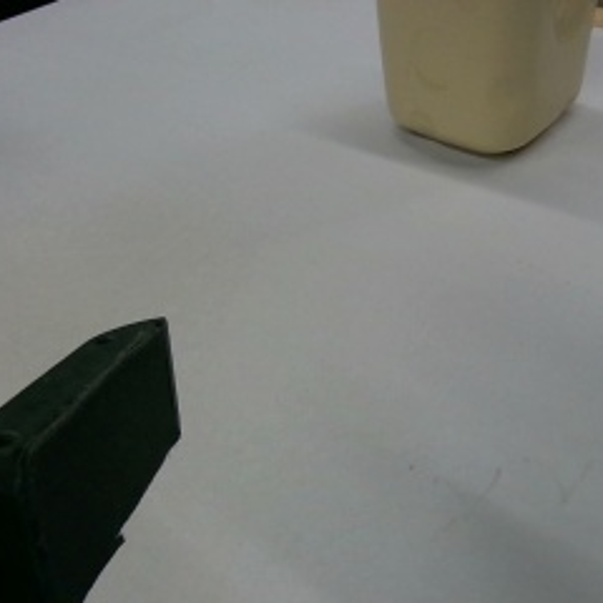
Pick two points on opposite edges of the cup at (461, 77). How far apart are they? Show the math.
True span ≈ 9.5 cm
Edge pixels: (385, 77), (581, 77)
Span in the image = 581 - 385 = 196 px
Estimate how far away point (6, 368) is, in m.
0.199
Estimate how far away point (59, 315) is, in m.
0.217
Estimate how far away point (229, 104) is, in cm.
33.9
